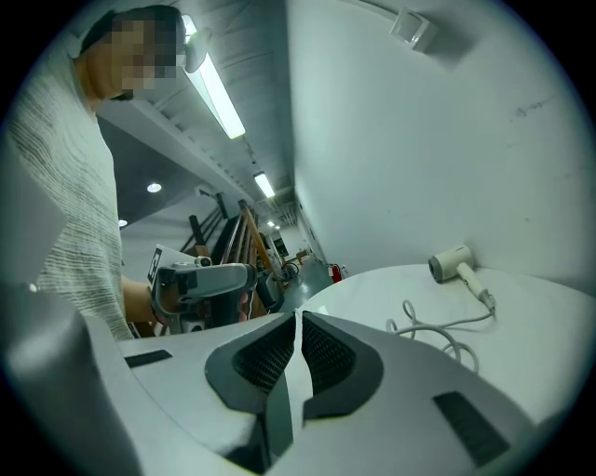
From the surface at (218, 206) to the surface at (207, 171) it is 311 cm.
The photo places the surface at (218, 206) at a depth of 433 cm.
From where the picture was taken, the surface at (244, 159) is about 202 cm away.
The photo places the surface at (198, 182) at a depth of 304 cm.
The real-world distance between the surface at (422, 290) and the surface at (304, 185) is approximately 206 cm.
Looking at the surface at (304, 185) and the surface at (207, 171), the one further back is the surface at (304, 185).
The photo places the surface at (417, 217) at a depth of 41 cm.
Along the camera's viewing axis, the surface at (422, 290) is 30 cm out.
